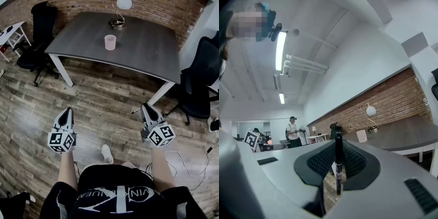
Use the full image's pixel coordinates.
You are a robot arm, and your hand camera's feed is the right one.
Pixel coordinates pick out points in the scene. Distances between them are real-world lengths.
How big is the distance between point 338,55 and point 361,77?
1145 mm

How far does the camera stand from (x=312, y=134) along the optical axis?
13.289ft

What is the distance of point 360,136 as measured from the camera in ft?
1.869

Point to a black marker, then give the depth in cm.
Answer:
[339,162], 10.0 cm

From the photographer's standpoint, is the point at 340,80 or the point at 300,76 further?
the point at 300,76

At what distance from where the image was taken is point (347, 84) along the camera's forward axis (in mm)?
1385

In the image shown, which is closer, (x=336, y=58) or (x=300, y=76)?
(x=336, y=58)

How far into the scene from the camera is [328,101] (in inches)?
81.35

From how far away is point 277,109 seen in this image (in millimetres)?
4319

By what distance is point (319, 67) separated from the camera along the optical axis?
2.075m

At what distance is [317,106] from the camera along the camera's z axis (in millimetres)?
2778

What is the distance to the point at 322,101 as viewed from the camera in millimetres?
2430

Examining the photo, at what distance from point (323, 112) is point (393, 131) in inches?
81.92

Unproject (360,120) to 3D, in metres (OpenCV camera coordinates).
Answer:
(0.661, 0.235, 1.291)

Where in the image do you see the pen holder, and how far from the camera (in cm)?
(361,135), 56.1 cm

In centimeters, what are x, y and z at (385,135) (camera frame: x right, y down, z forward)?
(49.9, 24.4, 43.9)

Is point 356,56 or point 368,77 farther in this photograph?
point 356,56

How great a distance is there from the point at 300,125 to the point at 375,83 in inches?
195.11

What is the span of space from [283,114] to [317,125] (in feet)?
9.442
